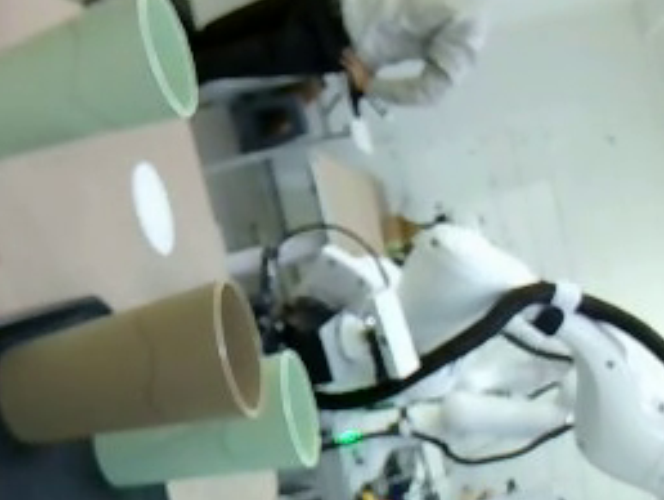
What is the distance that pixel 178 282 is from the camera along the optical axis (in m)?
0.99

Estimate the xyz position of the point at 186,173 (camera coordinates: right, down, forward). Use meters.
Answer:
(-0.172, -0.093, 1.117)

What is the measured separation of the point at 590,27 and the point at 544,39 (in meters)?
0.27

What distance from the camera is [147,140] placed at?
100.4cm

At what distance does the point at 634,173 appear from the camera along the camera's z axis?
16.324 feet

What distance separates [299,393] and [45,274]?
0.21m

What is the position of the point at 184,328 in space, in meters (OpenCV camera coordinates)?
(-0.085, 0.045, 0.539)

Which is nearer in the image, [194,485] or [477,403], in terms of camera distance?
[194,485]

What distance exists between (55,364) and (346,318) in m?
0.33

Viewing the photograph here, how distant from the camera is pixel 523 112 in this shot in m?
5.09

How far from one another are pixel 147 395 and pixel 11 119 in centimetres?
19.4

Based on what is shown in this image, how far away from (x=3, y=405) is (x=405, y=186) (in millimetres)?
4674

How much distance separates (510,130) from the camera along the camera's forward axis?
200.81 inches

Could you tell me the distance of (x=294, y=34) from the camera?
3.36 meters

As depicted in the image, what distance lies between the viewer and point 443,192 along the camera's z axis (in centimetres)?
514.2

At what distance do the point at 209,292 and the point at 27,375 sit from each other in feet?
0.42

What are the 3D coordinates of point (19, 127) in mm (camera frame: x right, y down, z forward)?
(-194, -81, 570)

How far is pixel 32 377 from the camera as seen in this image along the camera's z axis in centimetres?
56.0

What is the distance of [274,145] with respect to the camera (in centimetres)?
404.0
